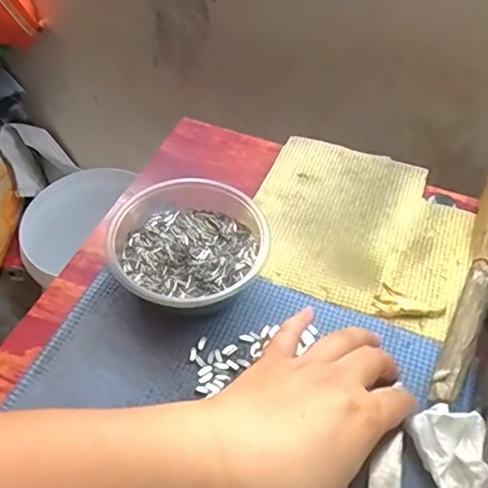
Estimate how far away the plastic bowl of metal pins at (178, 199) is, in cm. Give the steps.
Opposite edges: (105, 245), (269, 245)
Physical size ≈ 12.1 cm
Size in the image = 269 - 105 = 164 px
Focal length ≈ 560 px
Distance from the camera = focal length × physical size / size in the image = 560 × 12.1 / 164 = 41.3 cm
